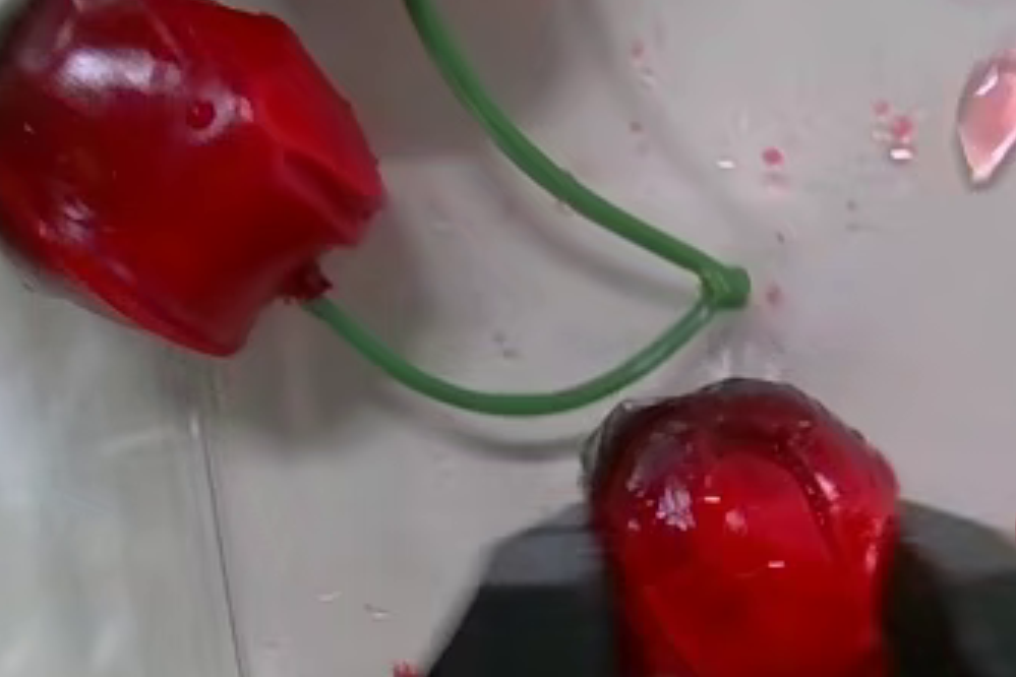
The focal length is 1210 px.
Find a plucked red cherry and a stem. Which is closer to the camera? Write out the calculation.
Plucked red cherry: at (154, 147), depth ≈ 9.6 cm
Stem: at (514, 407), depth ≈ 11.7 cm
Compare the depths: 9.6 < 11.7
Closer: plucked red cherry
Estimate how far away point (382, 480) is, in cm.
12.0
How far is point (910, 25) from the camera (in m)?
0.113
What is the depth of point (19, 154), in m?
0.095
